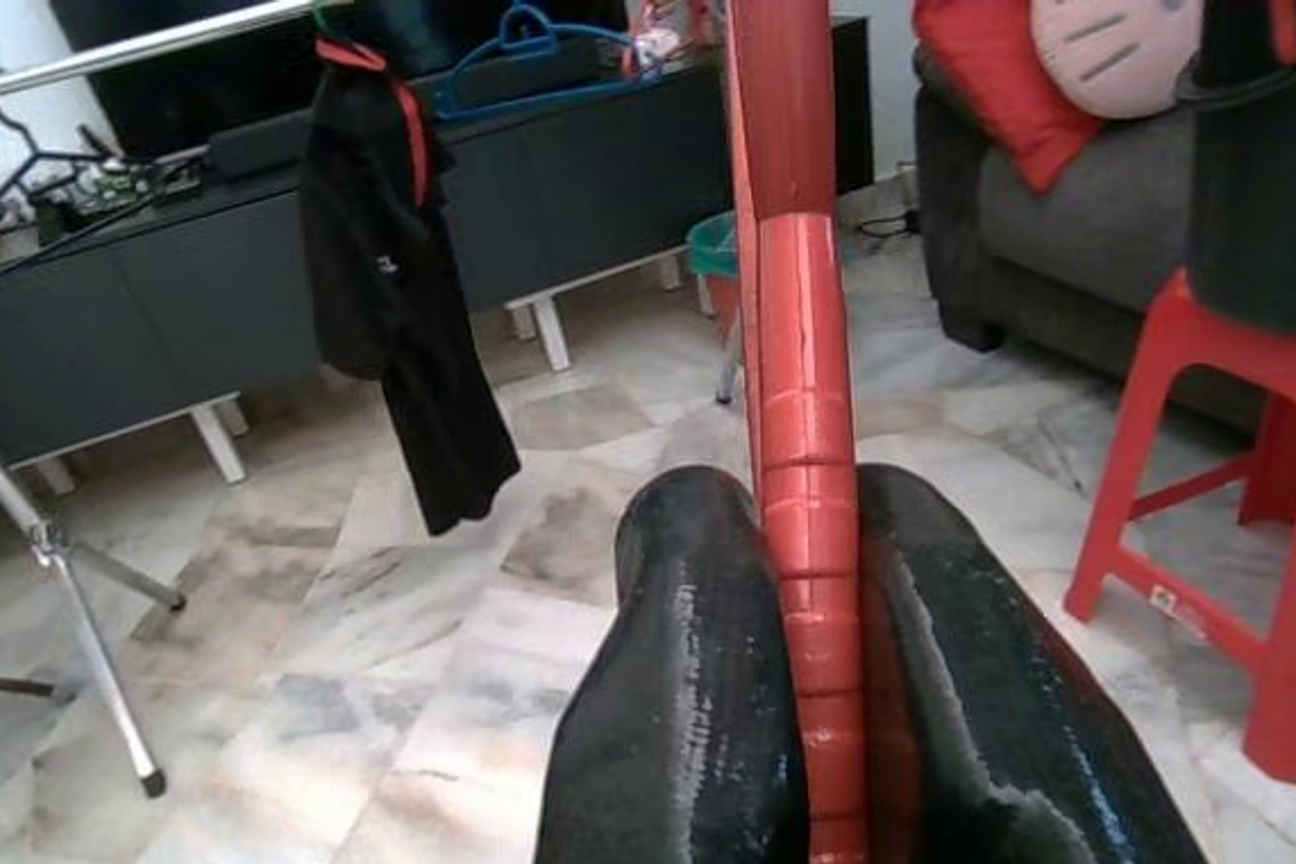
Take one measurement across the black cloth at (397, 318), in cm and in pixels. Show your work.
Physical span ≈ 65.1 cm
Edge pixels: (331, 49), (449, 526)
Apparent span = sqrt((449 - 331)^2 + (526 - 49)^2) = 491 px
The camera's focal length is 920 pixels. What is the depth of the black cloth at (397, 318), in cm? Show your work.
Distance from the camera = focal length * physical span / apparent span = 920 * 65.1 / 491 = 122.0 cm
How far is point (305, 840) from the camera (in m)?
1.063
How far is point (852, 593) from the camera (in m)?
0.077
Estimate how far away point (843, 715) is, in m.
0.071
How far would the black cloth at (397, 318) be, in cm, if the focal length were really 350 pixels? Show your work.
Distance from the camera = focal length * physical span / apparent span = 350 * 65.1 / 491 = 46.4 cm
